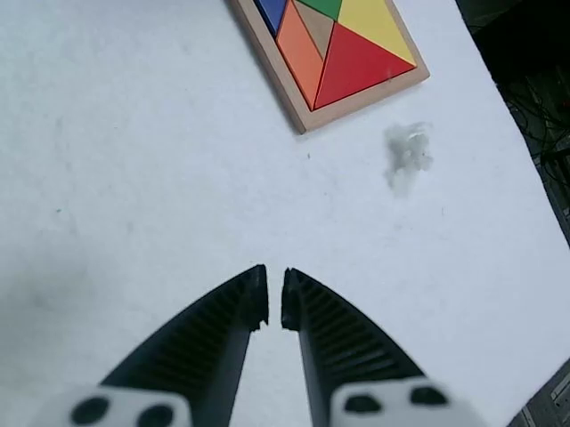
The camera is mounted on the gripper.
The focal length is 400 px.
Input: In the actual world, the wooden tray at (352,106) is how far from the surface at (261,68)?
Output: It comes to 2.6 inches.
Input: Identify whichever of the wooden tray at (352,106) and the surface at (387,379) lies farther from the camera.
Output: It's the wooden tray at (352,106).
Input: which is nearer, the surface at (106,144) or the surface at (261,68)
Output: The surface at (106,144), I think.
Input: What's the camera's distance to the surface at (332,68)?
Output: The surface at (332,68) sits about 10.8 inches away.
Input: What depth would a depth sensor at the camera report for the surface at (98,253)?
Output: About 7.9 inches from the camera.
